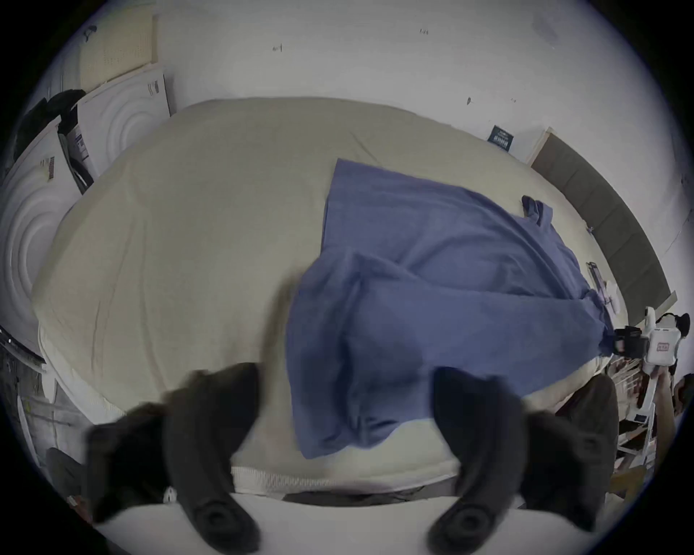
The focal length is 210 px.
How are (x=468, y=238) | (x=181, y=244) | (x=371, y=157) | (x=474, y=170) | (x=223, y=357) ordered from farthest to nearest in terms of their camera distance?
(x=474, y=170), (x=371, y=157), (x=468, y=238), (x=181, y=244), (x=223, y=357)

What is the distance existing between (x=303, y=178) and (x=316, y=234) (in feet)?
0.36

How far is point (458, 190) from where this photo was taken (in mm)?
300

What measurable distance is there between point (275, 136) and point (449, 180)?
0.36 m

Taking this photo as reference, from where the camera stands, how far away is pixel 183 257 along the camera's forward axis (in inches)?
6.73

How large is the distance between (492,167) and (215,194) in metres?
0.74

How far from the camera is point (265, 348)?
0.473 feet

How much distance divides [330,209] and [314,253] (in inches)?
2.64

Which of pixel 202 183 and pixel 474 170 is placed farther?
pixel 474 170

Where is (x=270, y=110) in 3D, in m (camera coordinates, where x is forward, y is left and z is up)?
(0.473, 0.243, 0.530)

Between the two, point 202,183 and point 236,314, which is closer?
point 236,314

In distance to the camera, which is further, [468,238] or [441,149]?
[441,149]

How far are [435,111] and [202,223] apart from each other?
116.4cm

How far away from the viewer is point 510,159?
2.332 feet

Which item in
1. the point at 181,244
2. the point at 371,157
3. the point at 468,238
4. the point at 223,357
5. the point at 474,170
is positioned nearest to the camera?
the point at 223,357

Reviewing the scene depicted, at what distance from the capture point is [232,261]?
0.18m

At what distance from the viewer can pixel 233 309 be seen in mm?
154

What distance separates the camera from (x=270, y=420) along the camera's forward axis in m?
0.12

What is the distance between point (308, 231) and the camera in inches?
8.21

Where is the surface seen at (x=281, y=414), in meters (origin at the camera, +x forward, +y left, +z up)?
(0.126, 0.049, -0.102)

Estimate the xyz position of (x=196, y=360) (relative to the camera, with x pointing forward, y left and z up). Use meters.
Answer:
(0.127, 0.120, -0.065)

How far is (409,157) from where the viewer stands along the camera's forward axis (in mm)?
356

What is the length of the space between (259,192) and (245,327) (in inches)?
6.85
